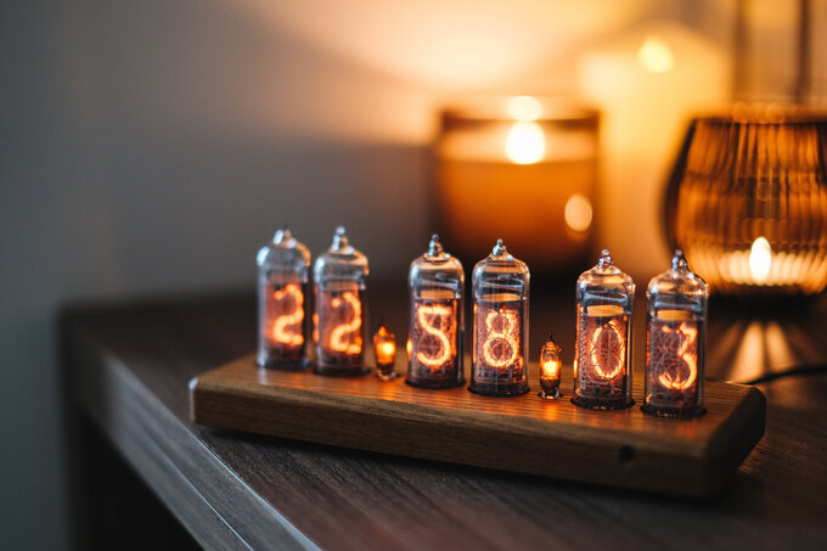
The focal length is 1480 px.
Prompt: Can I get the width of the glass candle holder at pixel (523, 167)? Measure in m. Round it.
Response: 0.10 m.

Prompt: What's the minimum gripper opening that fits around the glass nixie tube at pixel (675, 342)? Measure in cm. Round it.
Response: 2 cm.

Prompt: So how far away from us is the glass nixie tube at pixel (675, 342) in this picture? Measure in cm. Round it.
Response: 47 cm.

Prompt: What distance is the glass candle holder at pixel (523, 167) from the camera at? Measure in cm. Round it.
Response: 72 cm.

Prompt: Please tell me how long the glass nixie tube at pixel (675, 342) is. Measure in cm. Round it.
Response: 5 cm.

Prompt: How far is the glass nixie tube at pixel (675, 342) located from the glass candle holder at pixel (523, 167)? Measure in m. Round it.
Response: 0.26 m.

